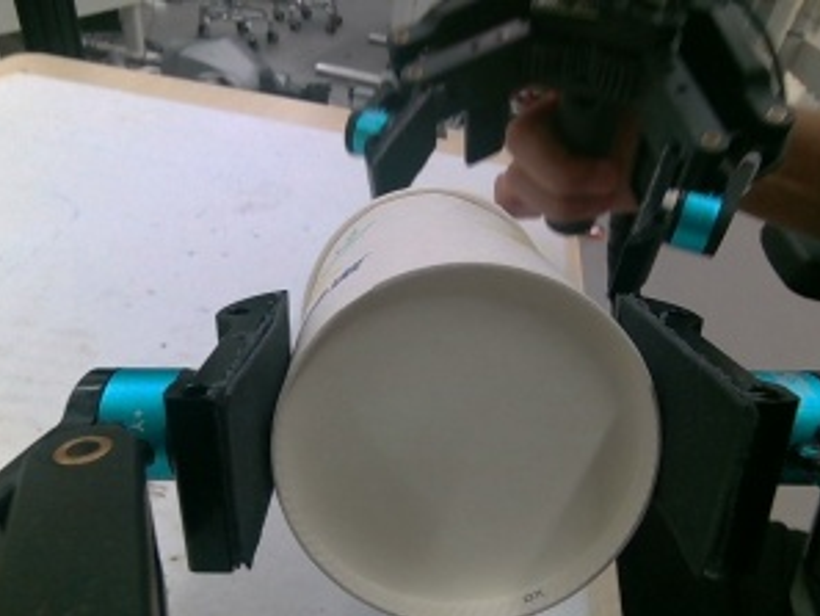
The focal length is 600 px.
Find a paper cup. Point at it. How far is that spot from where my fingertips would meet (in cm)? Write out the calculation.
Where the fingertips would meet: pixel (448, 370), depth ≈ 11.4 cm
Paper cup: pixel (465, 437), depth ≈ 8.6 cm
Forward = object depth - fingertip depth = 8.6 - 11.4 = -2.8 cm
Right of the fingertips ≈ 0.0 cm
Down from the fingertips ≈ 0.8 cm
Straight-line distance = √(forward² + right² + down²) = √((-2.8)² + 0.0² + 0.8²) = 2.9 cm
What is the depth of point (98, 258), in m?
0.334
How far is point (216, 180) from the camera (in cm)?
42.6
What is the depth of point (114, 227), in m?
0.362
